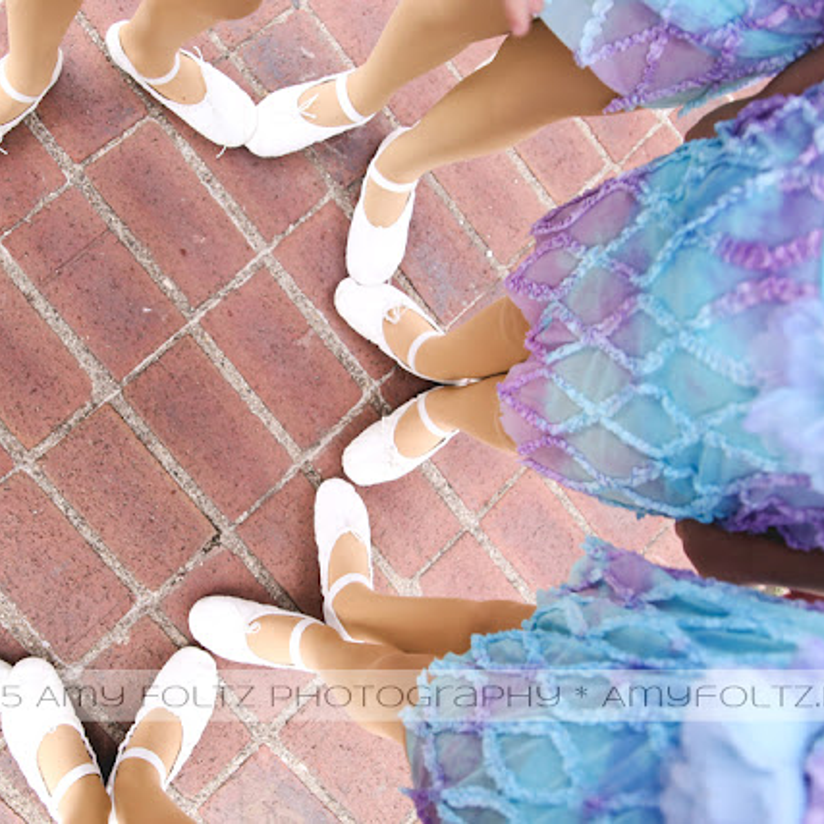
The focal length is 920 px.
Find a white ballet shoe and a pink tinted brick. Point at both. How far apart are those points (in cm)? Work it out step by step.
White ballet shoe: pixel (329, 533), depth ≈ 97.7 cm
Pink tinted brick: pixel (6, 350), depth ≈ 96.0 cm
Gap in the image plane ≈ 38.8 cm
Depth gap = 97.7 − 96.0 = 1.7 cm
Total distance = √(gap in the image plane² + depth gap²) = √(38.8² + 1.7²) = 38.8 cm
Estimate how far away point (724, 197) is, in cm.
55.3
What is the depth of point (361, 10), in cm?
105.7
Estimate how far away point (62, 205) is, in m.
0.98
